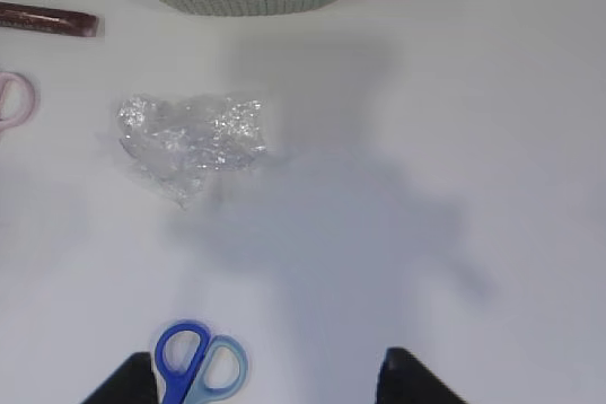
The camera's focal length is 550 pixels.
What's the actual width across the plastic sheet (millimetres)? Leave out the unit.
83
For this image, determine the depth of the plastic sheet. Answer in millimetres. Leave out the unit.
330
